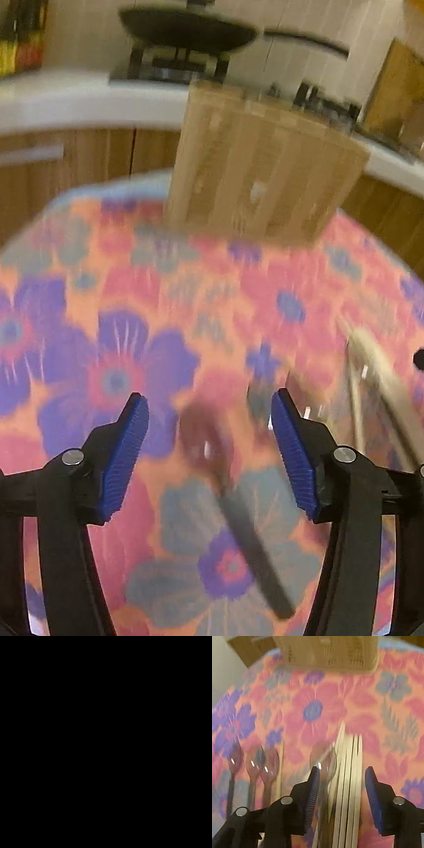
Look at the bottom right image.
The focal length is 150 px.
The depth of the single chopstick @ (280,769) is 0.212 meters.
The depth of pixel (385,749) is 0.179 meters.
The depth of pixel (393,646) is 0.248 meters.
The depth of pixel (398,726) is 0.184 meters.
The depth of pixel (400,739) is 0.177 meters.
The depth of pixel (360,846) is 0.143 meters.
